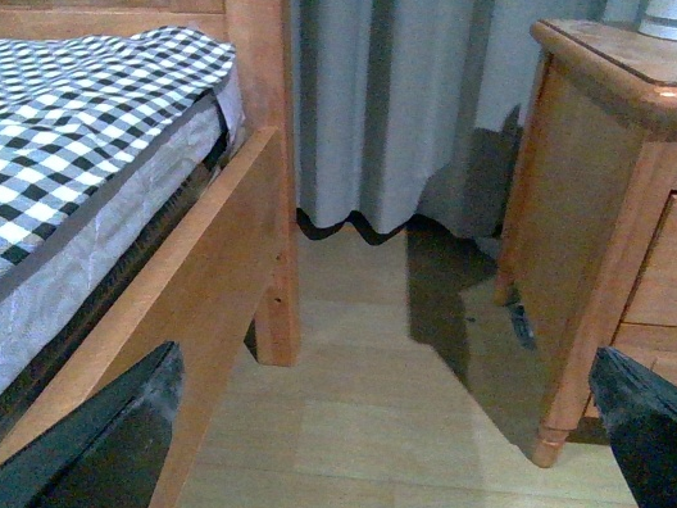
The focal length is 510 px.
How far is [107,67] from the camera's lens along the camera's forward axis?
16.11 inches

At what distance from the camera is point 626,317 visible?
0.513m

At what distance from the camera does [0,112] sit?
1.030ft

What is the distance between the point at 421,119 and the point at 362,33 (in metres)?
0.192

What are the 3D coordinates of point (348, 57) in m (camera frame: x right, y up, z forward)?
(0.017, 0.345, 0.896)

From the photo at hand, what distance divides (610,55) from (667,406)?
1.636ft

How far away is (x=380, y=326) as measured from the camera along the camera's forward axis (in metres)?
0.882

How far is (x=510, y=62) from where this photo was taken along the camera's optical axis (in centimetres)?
88.2

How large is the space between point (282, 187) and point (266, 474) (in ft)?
1.172

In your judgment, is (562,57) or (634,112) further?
(562,57)

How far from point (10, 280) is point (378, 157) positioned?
33.07 inches

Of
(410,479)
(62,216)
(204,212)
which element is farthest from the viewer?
(410,479)

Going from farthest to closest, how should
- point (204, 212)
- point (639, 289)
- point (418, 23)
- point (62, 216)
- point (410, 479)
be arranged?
point (418, 23), point (410, 479), point (639, 289), point (204, 212), point (62, 216)

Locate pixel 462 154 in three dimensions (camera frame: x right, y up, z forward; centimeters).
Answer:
(24.1, 19.3, 99.7)

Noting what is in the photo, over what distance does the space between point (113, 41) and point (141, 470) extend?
0.503 meters

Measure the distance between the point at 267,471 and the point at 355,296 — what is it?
387 millimetres

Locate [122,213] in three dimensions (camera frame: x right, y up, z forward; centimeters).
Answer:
(-13.0, 2.4, 30.7)

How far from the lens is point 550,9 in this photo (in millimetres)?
844

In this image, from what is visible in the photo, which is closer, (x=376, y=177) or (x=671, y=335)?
(x=671, y=335)

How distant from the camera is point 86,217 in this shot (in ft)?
0.900

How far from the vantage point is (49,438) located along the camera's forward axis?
0.072 m

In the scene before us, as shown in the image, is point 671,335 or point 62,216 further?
point 671,335

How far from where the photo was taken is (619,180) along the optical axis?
465 millimetres
